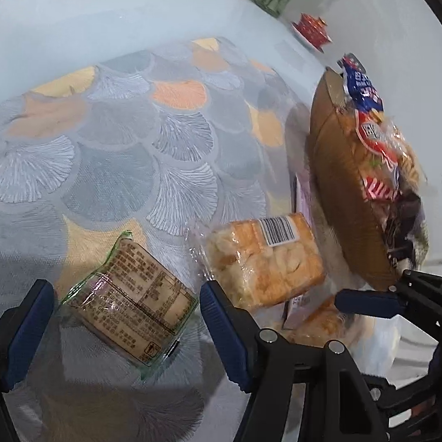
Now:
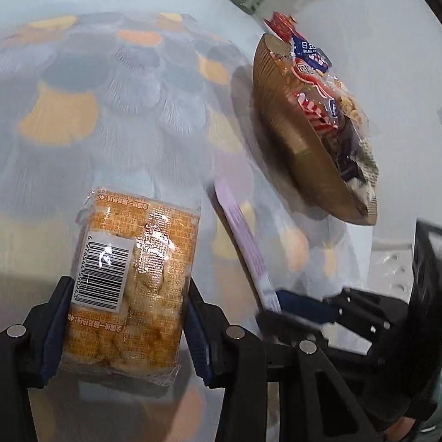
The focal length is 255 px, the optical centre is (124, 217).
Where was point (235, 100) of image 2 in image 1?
[291, 164]
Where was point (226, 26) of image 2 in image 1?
[263, 43]
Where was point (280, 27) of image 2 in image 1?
[310, 32]
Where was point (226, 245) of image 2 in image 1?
hidden
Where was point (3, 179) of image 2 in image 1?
hidden
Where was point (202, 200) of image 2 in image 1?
hidden
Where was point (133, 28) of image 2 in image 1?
[169, 77]
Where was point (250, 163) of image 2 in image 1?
hidden
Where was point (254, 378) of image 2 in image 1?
on the gripper
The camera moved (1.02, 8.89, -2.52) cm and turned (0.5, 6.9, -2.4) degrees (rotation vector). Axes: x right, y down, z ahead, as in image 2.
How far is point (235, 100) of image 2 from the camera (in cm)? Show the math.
Match in image 1: (291, 164)
Lens distortion: too large to triangulate
Depth by eye ≈ 23.7 cm
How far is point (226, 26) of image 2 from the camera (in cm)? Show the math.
Match in image 1: (263, 43)
Lens distortion: too large to triangulate
Depth by eye ≈ 36.3 cm
